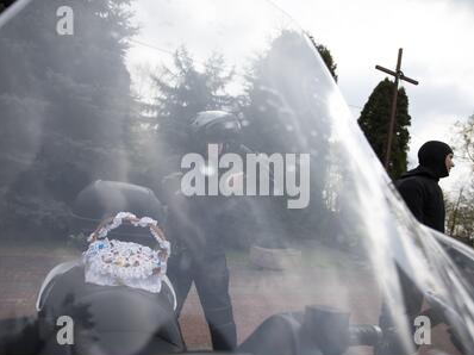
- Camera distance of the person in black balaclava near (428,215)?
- 4.12 metres or so.
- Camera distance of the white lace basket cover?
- 1.71 metres or so.
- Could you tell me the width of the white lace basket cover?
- Approximately 0.23 metres.
